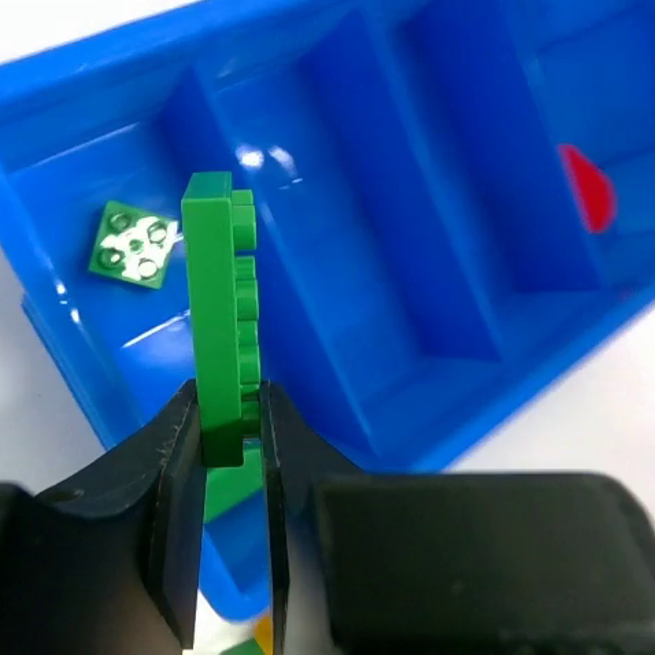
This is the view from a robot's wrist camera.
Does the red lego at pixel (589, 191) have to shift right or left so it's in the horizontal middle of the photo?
left

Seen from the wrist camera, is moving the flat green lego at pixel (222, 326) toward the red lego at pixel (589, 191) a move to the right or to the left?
right

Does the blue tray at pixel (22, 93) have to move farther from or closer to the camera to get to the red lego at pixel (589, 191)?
farther

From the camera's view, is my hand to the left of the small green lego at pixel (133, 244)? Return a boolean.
False

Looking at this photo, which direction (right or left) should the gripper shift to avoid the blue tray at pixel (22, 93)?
right

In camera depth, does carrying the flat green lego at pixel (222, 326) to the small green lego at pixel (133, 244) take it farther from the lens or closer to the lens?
farther

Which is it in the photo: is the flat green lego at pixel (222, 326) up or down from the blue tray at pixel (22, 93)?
down

